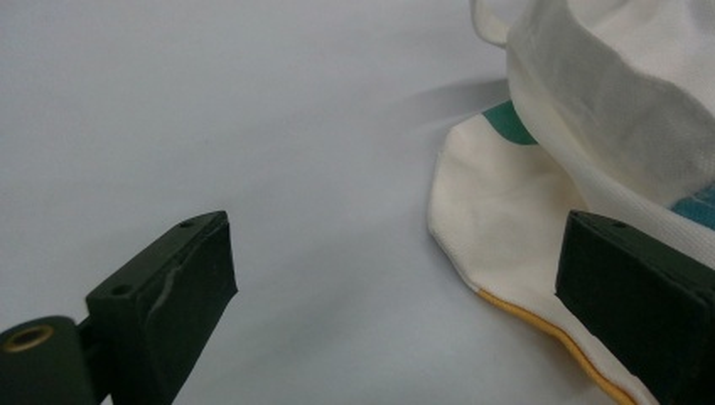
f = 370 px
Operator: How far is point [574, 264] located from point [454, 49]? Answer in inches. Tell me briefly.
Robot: Close to 6.3 inches.
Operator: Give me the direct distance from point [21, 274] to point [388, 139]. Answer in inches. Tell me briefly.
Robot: About 6.3 inches.
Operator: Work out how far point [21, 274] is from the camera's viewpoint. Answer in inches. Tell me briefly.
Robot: Maybe 5.4 inches.
